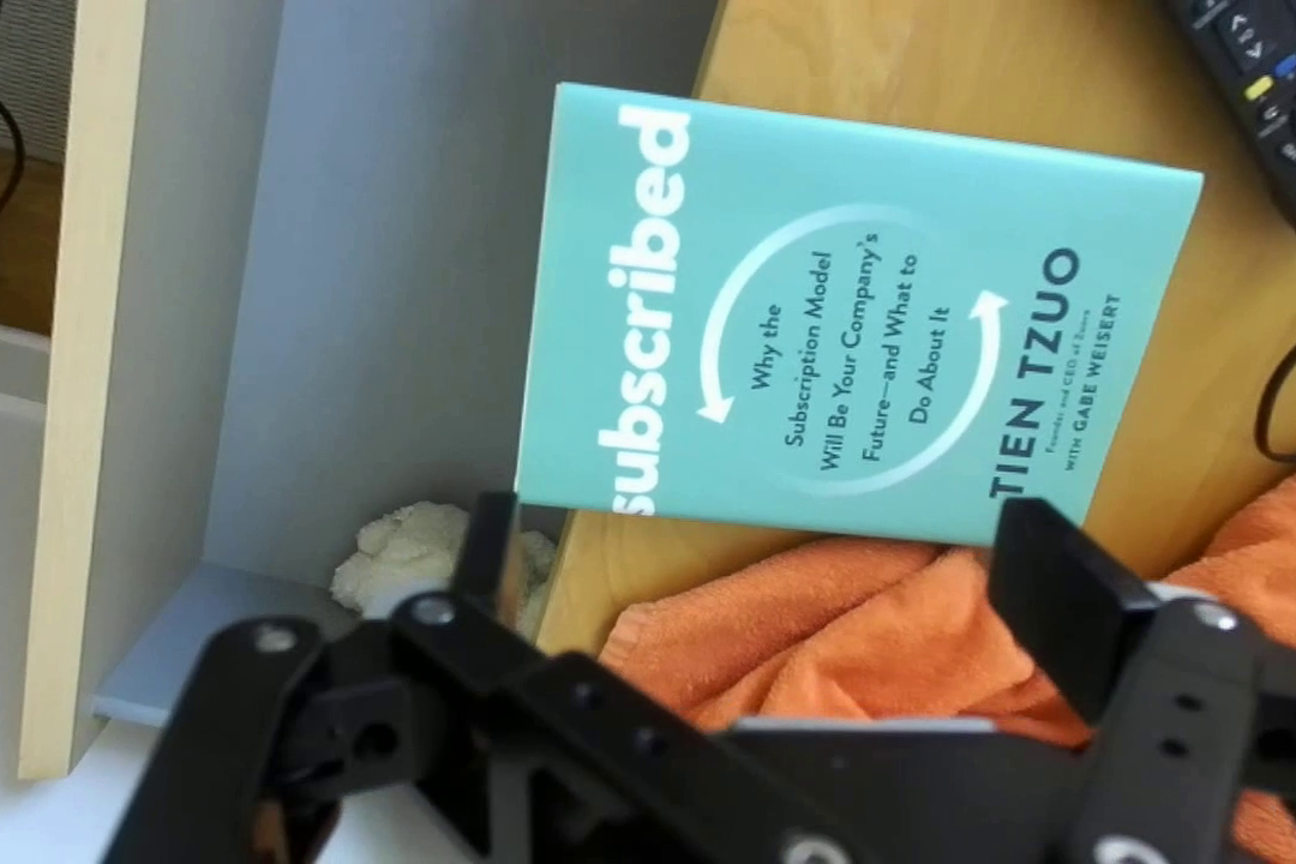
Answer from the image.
Input: Grasp planning: width of the whole book?
Output: Around 15.6 centimetres, I'd say.
Input: How long is the whole book, measured along its longest visible side?
Output: 23.3 centimetres end to end.
Input: Report the depth value at the whole book.
Output: 33.0 centimetres or so.
